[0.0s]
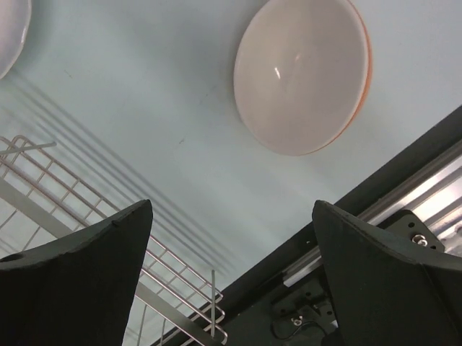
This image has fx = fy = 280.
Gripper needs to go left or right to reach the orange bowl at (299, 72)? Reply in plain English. Relative to the end effector, the orange bowl at (299, 72) falls on the right.
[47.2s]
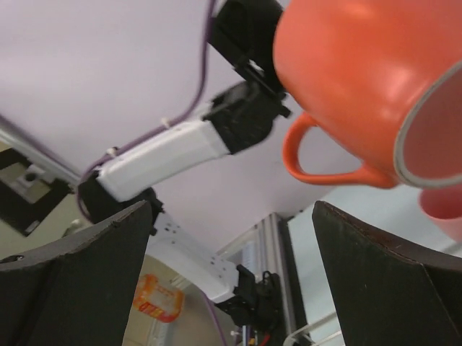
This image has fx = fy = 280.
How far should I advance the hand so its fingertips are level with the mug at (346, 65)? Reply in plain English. The axial distance from the jaws to the mug at (346, 65) is 2.2 centimeters.
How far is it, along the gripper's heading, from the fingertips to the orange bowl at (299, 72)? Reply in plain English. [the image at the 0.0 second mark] Ignoring sideways offset, the orange bowl at (299, 72) is ahead of the fingertips along the tool axis by 15.4 centimeters.
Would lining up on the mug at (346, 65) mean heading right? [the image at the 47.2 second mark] Yes.
